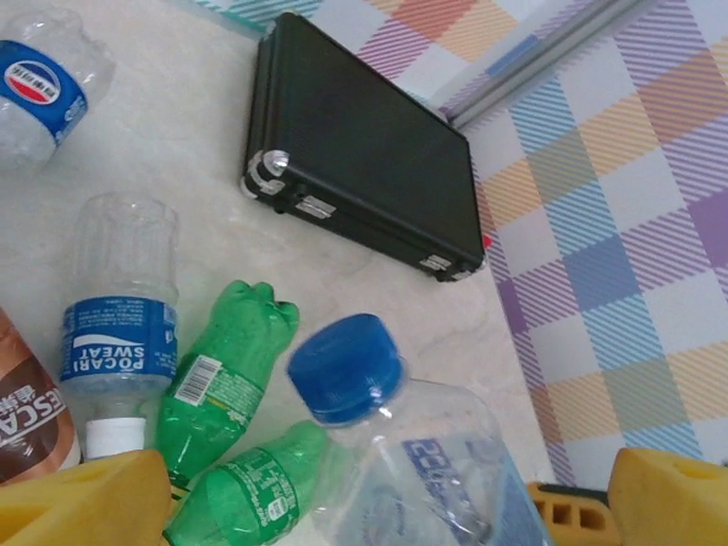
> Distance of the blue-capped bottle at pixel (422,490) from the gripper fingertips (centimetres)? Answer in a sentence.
Distance is 4.1 cm.
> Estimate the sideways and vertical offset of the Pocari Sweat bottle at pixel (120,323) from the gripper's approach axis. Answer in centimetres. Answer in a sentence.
It's 15.1 cm to the left and 6.1 cm down in the gripper's frame.
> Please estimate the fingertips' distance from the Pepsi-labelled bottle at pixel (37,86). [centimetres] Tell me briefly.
Looks like 33.0 cm.
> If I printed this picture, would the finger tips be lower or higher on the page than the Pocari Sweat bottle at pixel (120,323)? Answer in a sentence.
The finger tips are lower in the picture.
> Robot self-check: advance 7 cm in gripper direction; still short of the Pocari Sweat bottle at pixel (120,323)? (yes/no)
yes
